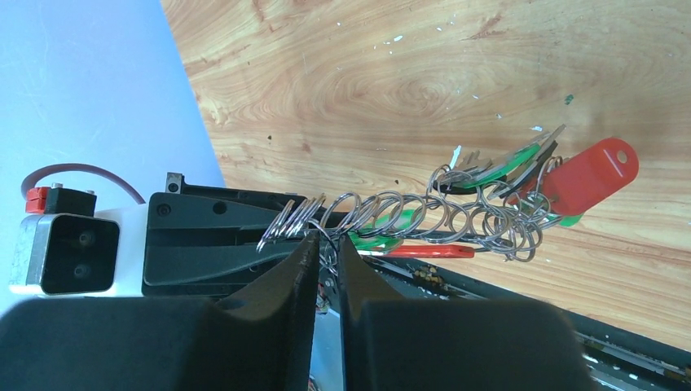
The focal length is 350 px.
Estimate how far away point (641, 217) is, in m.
0.20
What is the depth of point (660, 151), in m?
0.18
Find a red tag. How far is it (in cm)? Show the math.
Location: (600, 170)
Opposite edges: (552, 201), (633, 150)
Apparent span = sqrt((633 - 552)^2 + (201 - 150)^2) = 96 px
Actual span: about 3.6 cm
Depth = focal length * actual span / apparent span = 350 * 3.6 / 96 = 13.1 cm
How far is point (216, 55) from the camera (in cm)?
53.2
